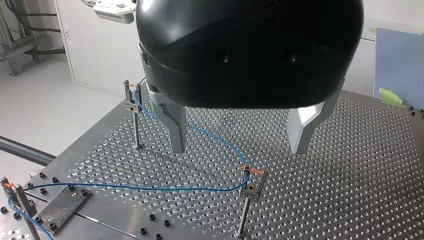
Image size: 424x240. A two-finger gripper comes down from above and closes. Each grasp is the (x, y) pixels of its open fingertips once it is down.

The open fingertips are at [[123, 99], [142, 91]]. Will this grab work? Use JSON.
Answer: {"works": true}

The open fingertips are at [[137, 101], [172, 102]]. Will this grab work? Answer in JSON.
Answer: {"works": false, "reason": "slips"}

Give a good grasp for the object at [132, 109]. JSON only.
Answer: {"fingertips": [[116, 90], [151, 100]]}

